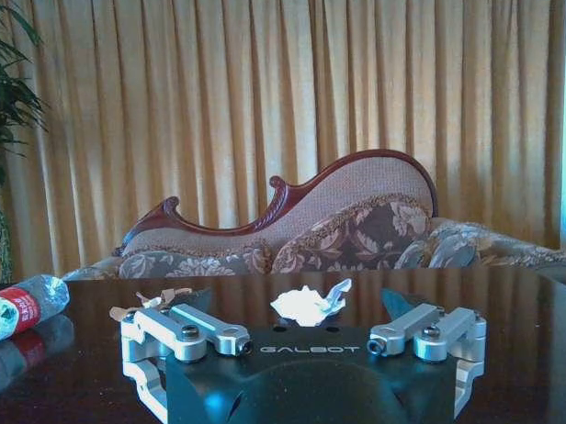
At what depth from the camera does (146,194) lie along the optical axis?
8.014ft

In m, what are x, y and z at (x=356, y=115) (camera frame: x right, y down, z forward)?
(0.481, -0.639, 2.367)

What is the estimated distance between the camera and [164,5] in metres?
2.29

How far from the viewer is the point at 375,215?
5.191 ft

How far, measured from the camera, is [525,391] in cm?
31.7

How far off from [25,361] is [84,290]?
0.871ft

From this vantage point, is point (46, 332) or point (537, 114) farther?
point (537, 114)

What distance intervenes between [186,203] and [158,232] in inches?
23.03

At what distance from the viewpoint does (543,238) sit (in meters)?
2.35

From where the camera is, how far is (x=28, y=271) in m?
2.49

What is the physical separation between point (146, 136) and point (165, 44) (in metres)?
0.61

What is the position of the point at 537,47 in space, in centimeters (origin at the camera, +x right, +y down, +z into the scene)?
(160.4, -103.8, 225.5)

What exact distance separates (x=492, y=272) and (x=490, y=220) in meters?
1.97

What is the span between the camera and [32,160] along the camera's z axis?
243.1 centimetres

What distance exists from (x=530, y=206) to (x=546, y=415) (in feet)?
8.28

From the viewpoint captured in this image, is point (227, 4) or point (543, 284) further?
point (227, 4)

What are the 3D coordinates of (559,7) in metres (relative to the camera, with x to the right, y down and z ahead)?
(1.696, -1.257, 2.214)

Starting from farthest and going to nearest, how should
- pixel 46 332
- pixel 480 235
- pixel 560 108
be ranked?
pixel 560 108
pixel 480 235
pixel 46 332

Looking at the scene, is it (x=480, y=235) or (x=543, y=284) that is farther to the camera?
(x=480, y=235)

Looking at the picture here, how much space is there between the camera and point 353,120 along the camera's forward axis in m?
2.37

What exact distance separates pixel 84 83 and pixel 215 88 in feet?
2.90

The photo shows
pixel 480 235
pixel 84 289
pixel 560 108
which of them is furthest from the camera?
pixel 560 108

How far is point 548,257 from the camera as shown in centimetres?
98.9
